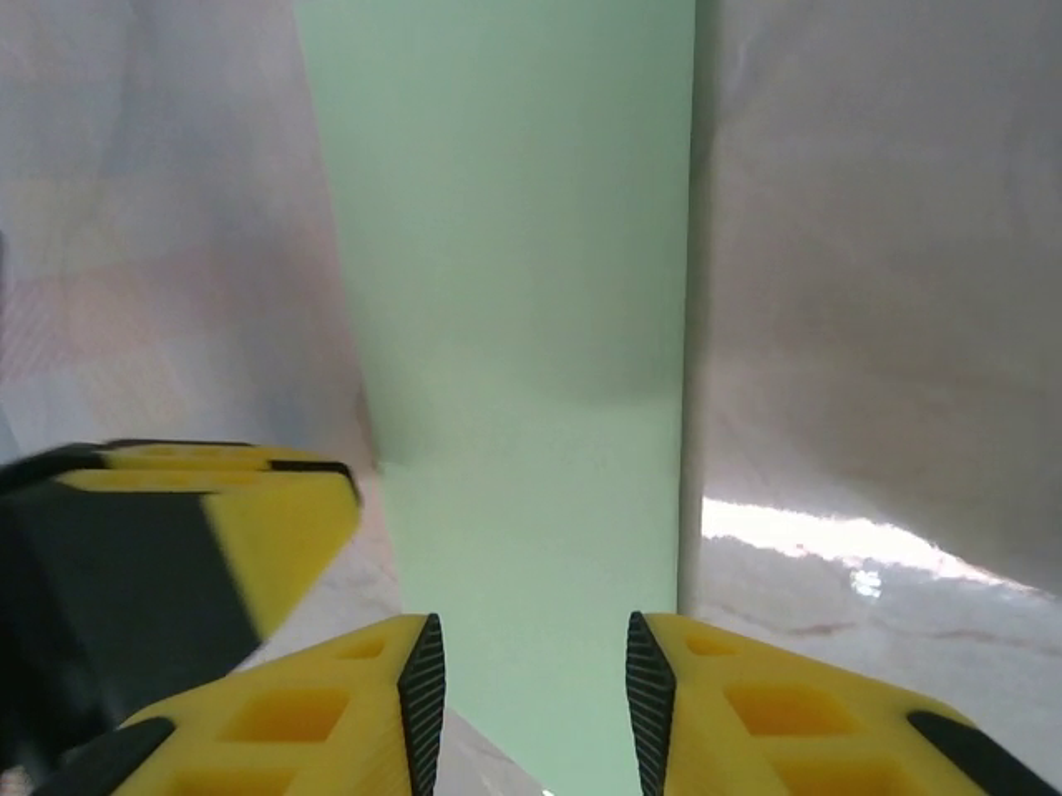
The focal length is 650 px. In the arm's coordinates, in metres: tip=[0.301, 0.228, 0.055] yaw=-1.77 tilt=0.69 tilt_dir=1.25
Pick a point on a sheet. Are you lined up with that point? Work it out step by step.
Sheet: at (516, 249)
Spot straight below the gripper: (682, 512)
Error right in the picture ≈ -0.039 m
Error up in the picture ≈ 0.047 m
Picture right, in the arm's axes = (cos(yaw), sin(yaw)) = (cos(-1.77), sin(-1.77)) = (-0.198, -0.980)
Picture up, in the arm's axes = (-sin(yaw), cos(yaw)) = (0.980, -0.198)
Move = error right × picture right + error up × picture up = -0.039 × (-0.198, -0.980) + 0.047 × (0.980, -0.198) = (0.054, 0.029) m
Target = tip + move = (0.301, 0.228) + (0.054, 0.029) = (0.355, 0.257) m
Distance to move = √(0.054² + 0.029²) = 0.061 m
Lined up (within 0.02 m)? 0.061 ≥ 0.02, so no
